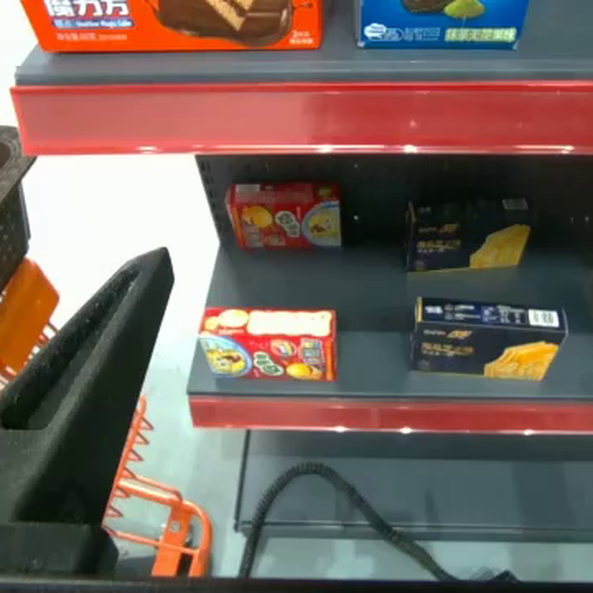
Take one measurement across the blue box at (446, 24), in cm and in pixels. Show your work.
Actual size ≈ 9.0 cm
Endpoints: (358, 24), (522, 24)
Apparent size = 522 - 358 = 164 px
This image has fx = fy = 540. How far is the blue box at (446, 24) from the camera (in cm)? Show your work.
Distance = focal length × actual size / apparent size = 540 × 9.0 / 164 = 29.6 cm
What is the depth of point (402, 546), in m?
0.917
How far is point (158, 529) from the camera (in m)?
0.963
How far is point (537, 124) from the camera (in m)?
0.298
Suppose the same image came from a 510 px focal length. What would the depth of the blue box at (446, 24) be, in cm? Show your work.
Distance = focal length × actual size / apparent size = 510 × 9.0 / 164 = 28.0 cm
